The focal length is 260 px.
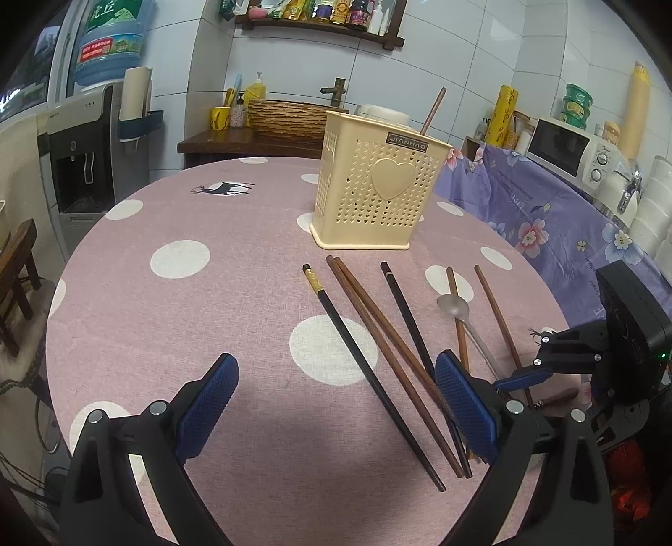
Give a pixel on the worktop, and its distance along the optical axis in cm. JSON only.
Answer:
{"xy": [168, 303], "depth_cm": 19.3}

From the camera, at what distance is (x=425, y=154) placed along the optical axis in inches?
9.85

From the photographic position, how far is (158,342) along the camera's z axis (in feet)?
0.530

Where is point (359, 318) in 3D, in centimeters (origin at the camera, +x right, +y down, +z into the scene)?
(2.1, 3.3, 23.0)

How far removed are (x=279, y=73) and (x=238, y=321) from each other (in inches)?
48.10

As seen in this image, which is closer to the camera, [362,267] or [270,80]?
[362,267]

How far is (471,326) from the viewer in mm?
250

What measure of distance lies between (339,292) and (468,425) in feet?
0.622

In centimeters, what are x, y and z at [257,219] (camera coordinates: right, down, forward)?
(-10.6, -8.4, 32.9)

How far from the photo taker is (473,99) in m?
0.986

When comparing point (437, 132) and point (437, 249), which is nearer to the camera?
point (437, 249)

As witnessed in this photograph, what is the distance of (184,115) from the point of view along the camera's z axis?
2.106 ft

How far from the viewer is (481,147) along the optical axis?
0.987 metres

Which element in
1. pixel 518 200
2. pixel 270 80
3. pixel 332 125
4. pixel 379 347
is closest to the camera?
pixel 379 347

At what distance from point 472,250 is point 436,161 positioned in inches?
8.09

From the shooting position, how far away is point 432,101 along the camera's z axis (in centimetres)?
101.2

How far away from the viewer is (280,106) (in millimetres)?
668

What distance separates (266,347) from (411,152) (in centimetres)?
23.9
